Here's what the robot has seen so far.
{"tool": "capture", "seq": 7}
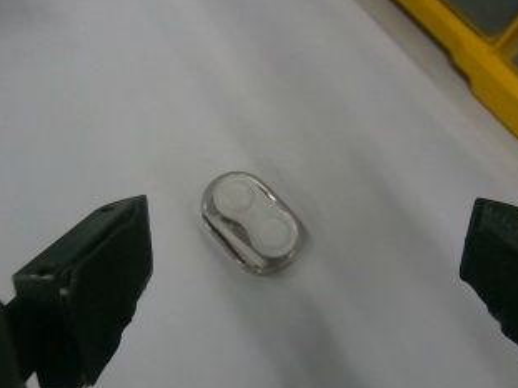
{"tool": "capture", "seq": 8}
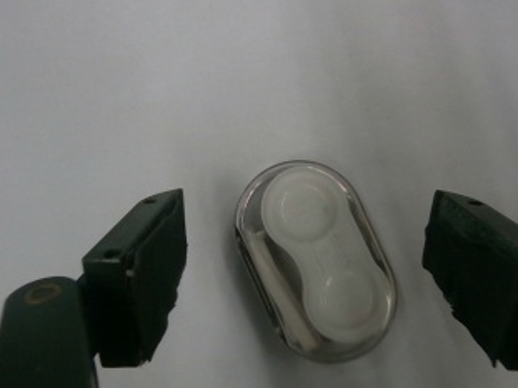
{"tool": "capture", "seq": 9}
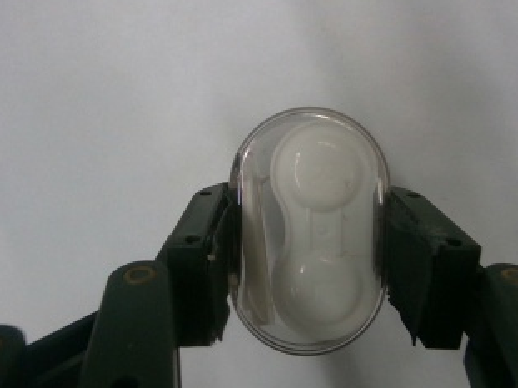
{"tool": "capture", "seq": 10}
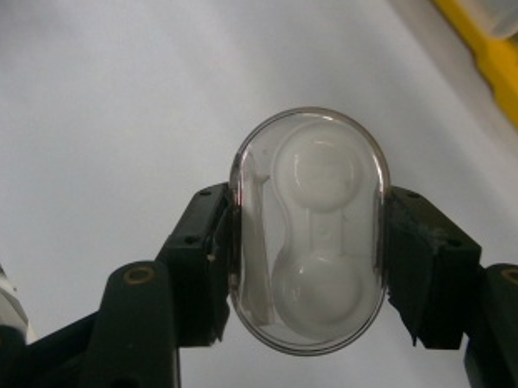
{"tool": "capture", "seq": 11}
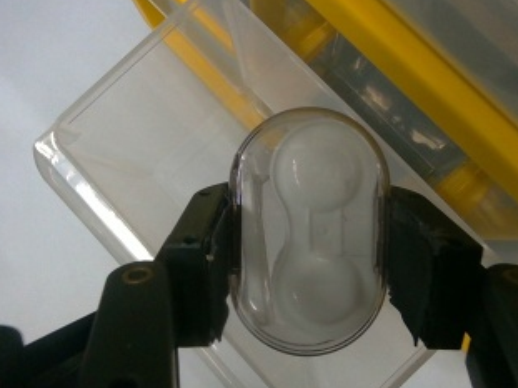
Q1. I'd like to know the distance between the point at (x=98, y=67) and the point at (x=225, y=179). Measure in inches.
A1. 5.8 in

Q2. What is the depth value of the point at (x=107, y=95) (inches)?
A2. 4.5 in

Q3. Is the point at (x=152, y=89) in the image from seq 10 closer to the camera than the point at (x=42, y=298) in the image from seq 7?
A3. no

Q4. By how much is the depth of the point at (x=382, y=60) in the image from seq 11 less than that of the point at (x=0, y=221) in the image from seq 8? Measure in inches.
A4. 1.3 in

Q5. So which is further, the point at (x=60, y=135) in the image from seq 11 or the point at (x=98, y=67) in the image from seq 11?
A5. the point at (x=98, y=67) in the image from seq 11

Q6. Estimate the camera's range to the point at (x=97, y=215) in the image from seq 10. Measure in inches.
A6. 10.2 in

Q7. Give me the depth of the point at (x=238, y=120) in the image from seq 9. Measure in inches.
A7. 5.9 in

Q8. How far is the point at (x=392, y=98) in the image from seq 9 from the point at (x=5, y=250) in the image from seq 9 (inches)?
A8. 6.9 in

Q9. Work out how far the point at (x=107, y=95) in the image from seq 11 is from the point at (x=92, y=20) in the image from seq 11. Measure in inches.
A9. 10.3 in

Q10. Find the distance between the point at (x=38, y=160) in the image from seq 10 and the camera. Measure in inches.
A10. 10.5 in

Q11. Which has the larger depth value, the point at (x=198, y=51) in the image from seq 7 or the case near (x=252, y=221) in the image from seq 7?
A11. the point at (x=198, y=51) in the image from seq 7

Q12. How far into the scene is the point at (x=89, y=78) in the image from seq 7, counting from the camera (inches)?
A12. 10.1 in

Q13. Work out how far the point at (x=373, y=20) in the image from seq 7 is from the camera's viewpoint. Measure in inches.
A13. 11.1 in

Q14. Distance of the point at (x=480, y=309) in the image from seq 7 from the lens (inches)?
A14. 8.1 in

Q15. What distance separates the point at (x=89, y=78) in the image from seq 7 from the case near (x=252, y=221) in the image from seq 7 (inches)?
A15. 6.3 in

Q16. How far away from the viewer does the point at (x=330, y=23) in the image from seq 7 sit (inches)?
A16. 11.0 in

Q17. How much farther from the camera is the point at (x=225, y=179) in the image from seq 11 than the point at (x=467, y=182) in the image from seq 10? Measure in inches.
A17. 2.5 in

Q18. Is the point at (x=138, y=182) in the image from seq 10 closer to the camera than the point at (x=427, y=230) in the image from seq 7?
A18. no

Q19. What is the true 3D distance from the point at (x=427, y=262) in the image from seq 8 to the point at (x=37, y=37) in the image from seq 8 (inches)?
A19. 6.1 in

